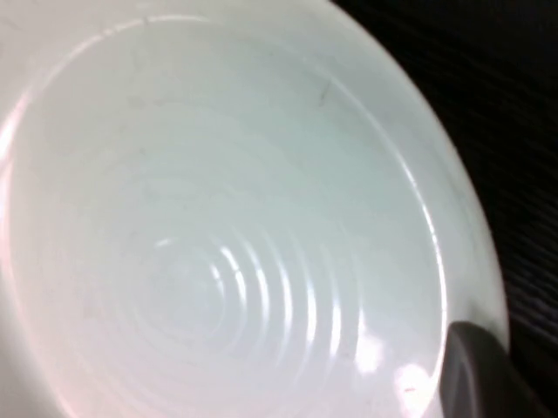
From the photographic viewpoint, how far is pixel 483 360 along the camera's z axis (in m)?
0.098

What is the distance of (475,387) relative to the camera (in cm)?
8.9

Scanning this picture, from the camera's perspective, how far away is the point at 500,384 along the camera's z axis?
90 mm
